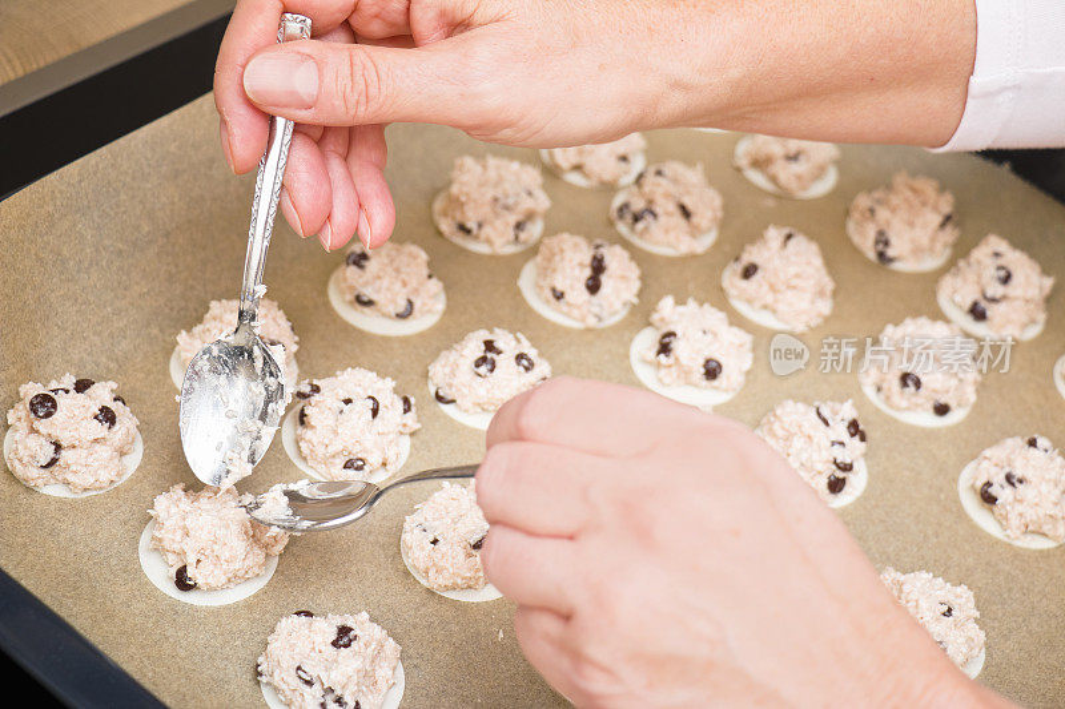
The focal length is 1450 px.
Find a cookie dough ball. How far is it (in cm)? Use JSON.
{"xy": [211, 538], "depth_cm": 40.6}
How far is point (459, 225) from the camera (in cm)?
51.9
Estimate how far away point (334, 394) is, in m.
0.46
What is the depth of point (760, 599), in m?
0.31
